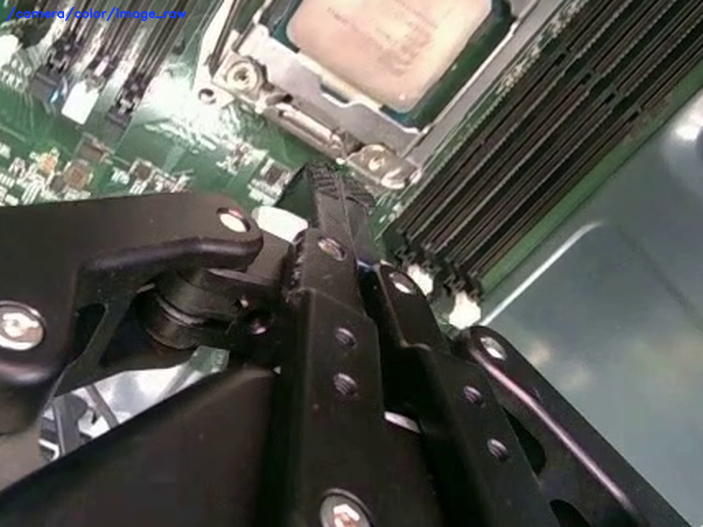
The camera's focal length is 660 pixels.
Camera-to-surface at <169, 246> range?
0.096 m
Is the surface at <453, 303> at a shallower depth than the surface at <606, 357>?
no
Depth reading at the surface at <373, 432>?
0.079 m
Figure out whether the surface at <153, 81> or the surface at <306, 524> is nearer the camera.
the surface at <306, 524>
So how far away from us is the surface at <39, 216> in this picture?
0.083 m
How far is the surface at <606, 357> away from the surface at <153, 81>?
0.147 m
